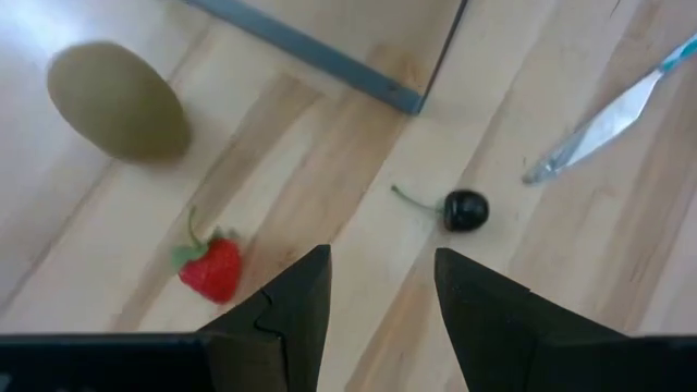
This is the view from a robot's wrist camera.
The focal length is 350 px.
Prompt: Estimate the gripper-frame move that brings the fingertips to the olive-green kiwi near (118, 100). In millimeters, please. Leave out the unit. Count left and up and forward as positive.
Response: (+126, +42, +83)

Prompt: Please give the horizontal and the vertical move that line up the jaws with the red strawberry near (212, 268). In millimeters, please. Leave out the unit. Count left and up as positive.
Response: (+79, -36)

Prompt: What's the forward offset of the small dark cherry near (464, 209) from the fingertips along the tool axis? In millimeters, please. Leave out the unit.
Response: 78

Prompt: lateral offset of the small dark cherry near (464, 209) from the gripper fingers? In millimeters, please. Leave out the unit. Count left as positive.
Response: -50

